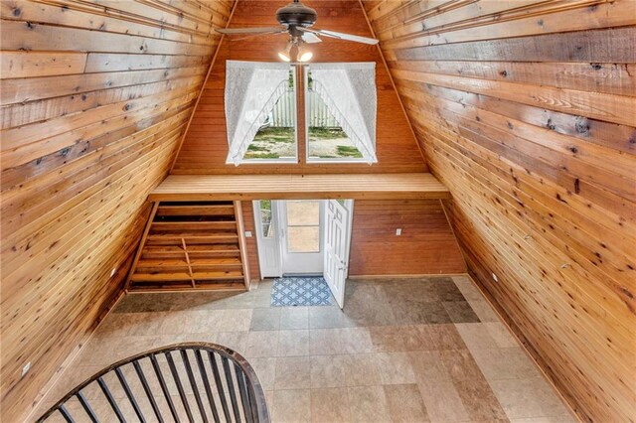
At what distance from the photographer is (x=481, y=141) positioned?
198cm

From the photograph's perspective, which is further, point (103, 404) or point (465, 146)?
point (103, 404)

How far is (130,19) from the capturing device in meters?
1.38

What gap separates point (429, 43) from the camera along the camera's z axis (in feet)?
6.15

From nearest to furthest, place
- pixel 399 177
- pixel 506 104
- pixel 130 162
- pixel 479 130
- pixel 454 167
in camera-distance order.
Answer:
pixel 506 104, pixel 479 130, pixel 130 162, pixel 454 167, pixel 399 177

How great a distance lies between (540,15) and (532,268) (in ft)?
6.77

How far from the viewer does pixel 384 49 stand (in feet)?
9.47

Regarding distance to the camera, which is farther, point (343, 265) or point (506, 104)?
point (343, 265)

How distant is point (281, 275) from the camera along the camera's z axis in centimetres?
499

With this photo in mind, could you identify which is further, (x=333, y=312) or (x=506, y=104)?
(x=333, y=312)

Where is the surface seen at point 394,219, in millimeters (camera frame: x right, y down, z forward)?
(1101, 122, 4430)

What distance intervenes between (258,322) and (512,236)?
10.2 feet

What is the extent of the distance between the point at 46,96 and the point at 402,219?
4024 mm

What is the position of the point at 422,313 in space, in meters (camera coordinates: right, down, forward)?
(1.45, 1.40, 4.22)

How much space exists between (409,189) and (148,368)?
11.7 feet

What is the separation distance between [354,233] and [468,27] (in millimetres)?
3319

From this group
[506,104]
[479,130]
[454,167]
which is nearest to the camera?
[506,104]

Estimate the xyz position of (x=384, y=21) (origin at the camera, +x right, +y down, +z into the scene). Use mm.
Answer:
(533, -1535, 2467)

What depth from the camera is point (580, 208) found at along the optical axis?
4.62ft

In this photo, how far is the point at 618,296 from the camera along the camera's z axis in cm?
154

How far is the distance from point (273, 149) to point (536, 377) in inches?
153

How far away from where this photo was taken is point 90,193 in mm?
1960

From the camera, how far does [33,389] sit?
291cm
